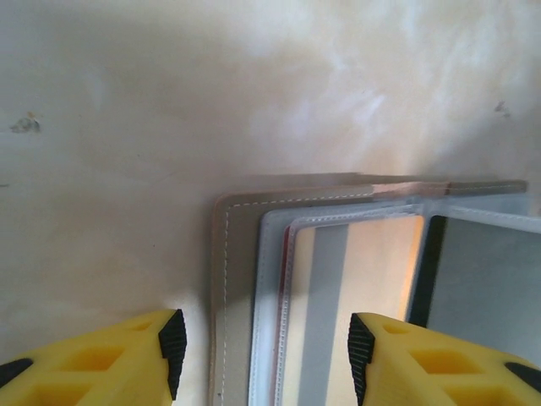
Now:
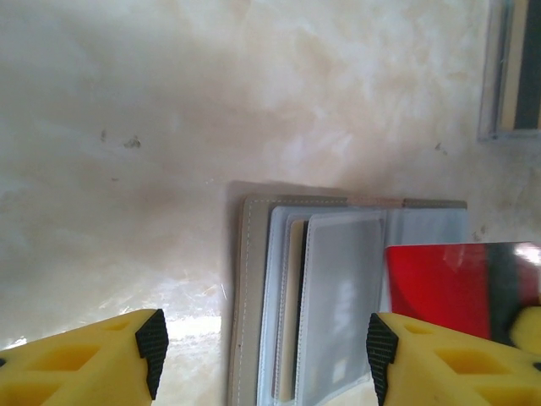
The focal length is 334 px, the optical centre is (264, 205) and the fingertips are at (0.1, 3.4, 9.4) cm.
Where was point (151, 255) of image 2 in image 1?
[78, 290]
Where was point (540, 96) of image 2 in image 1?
out of view
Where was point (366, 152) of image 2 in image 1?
[402, 121]
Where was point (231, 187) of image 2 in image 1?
[199, 184]
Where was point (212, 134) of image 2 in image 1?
[165, 104]
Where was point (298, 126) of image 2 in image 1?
[305, 84]
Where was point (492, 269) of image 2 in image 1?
out of view
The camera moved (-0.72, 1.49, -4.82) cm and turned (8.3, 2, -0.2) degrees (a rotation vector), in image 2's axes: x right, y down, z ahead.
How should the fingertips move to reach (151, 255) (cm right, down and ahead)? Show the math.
Same point in image 1: (78, 290)
Lens distortion: small
Without the rotation = (78, 290) rotated by (-8.3, -2, 0.2) degrees = (52, 346)
Parallax in x = 52 - 151 = -99 px
Pixels from centre = 52 - 264 = -212 px
Depth = (focal length * move right - pixels from centre * move ahead) / parallax = (334 * (-0.72) - (-212) * (-4.82)) / (-99) = (-240.48 - 1021.84) / (-99) = -1262.32 / (-99) = 12.8 cm
Right of the camera = (x - centre x) * depth / focal length = (151 - 264) * 12.8 / 334 = -4.3 cm
Down from the camera = (y - centre y) * depth / focal length = (255 - 205) * 12.8 / 334 = 1.9 cm
From the fingertips = (right, down, depth) - fingertips = (-4.3, 1.9, 12.8) - (0.1, 3.4, 9.4) = (-4.4, -1.5, 3.4) cm
Between the fingers? no
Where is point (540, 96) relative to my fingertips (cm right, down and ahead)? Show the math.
Same point in image 1: out of view, so can't triangulate
Depth by eye ≈ 20.9 cm
Right of the camera ≈ 17.5 cm
Down from the camera ≈ -6.9 cm
From the fingertips = (right, down, depth) - fingertips = (17.5, -6.9, 20.9) - (0.1, 3.4, 9.4) = (17.4, -10.3, 11.5) cm
Between the fingers? no
